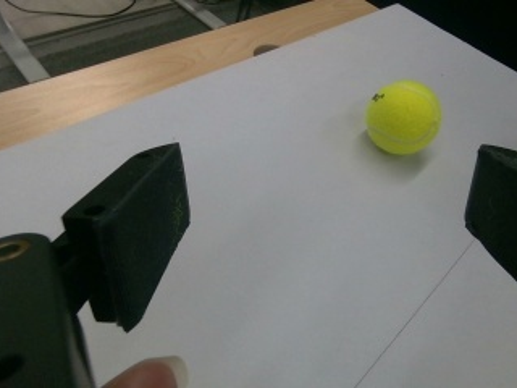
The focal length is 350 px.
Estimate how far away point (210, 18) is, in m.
1.704
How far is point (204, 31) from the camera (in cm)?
168.9
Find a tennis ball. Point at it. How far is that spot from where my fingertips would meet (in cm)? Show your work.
Where the fingertips would meet: at (320, 178), depth: about 10.8 cm
Tennis ball: at (403, 118), depth: about 29.4 cm
Ahead = object depth - fingertip depth = 29.4 - 10.8 = 18.6 cm
Right of the fingertips: about 7.7 cm
Down from the fingertips: about -5.9 cm
Total distance = sqrt(ahead^2 + right^2 + down^2) = sqrt(18.6^2 + 7.7^2 + (-5.9)^2) = 21.0 cm
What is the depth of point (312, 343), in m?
0.218
